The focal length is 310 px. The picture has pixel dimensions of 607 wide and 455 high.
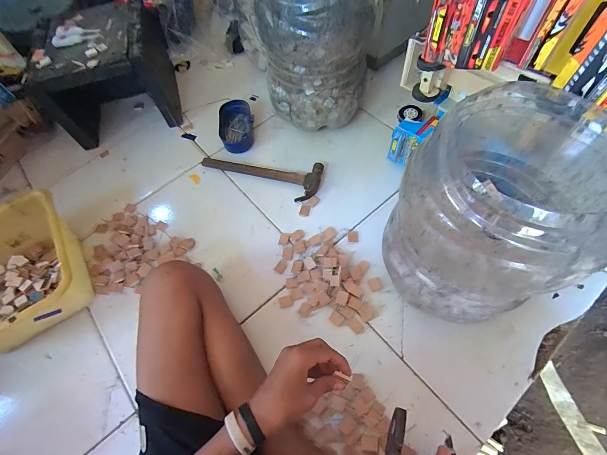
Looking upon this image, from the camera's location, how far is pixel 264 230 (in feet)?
2.171

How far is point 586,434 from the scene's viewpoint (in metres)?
0.558

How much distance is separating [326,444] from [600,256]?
1.442 ft

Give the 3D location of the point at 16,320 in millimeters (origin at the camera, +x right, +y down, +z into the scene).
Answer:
(-466, 151, 496)

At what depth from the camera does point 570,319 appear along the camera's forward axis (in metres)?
0.539

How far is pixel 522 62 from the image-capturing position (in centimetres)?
44.6

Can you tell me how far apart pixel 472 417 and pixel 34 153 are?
3.721ft

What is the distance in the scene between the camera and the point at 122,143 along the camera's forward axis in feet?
2.706

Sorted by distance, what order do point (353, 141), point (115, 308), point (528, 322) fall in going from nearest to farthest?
point (528, 322)
point (115, 308)
point (353, 141)

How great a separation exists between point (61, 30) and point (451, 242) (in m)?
0.954

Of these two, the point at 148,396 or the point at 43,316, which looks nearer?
the point at 148,396

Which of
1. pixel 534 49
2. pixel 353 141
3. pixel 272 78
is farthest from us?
pixel 353 141

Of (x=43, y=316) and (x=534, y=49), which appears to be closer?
(x=534, y=49)

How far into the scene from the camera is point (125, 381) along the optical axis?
550 millimetres

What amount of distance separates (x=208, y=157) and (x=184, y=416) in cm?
56.8

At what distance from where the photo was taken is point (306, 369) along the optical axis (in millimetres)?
390

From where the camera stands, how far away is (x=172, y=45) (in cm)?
88.0

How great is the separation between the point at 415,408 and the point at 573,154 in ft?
1.439

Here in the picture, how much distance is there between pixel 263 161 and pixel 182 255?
299 millimetres

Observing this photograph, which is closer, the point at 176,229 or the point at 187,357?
the point at 187,357

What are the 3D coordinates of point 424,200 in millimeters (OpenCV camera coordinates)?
(138, -30, 350)

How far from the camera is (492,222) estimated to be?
0.293 meters

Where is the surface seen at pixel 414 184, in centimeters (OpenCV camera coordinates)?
(13.5, -5.2, 37.1)
